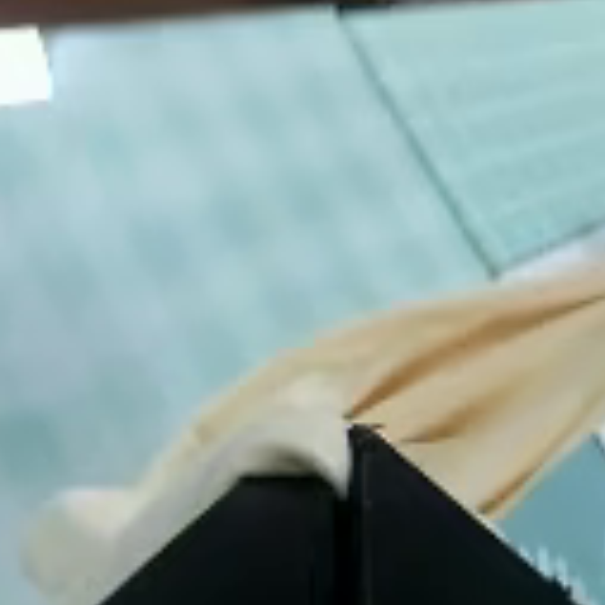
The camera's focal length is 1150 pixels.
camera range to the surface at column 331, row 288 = 83 cm
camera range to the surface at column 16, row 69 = 73 cm
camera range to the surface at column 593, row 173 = 117 cm
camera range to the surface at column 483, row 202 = 101 cm
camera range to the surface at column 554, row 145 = 114 cm
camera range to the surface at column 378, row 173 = 93 cm
